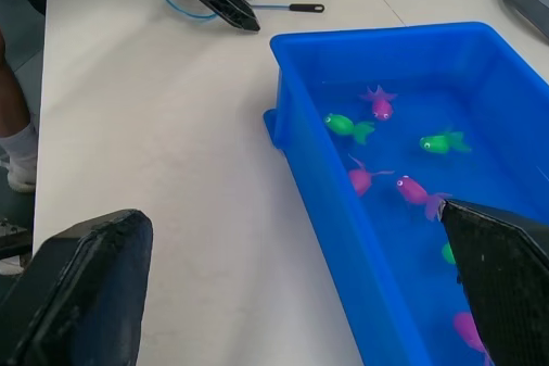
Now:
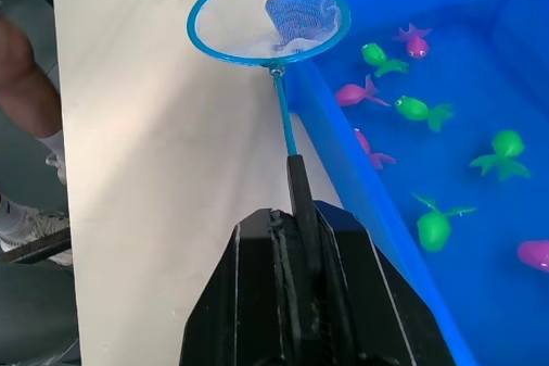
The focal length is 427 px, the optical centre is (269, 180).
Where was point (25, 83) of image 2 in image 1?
out of view
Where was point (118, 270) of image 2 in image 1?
hidden
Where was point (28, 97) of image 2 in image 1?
out of view
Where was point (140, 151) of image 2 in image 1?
[118, 167]
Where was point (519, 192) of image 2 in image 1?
hidden
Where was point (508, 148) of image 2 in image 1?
hidden
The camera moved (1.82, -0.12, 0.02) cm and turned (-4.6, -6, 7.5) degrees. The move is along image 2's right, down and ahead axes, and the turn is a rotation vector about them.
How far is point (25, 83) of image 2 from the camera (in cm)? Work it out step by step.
In image 1: out of view, so can't triangulate
Estimated depth ≈ 91.7 cm
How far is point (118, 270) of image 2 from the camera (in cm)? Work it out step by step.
In image 1: hidden, so can't triangulate
Estimated depth ≈ 27.6 cm
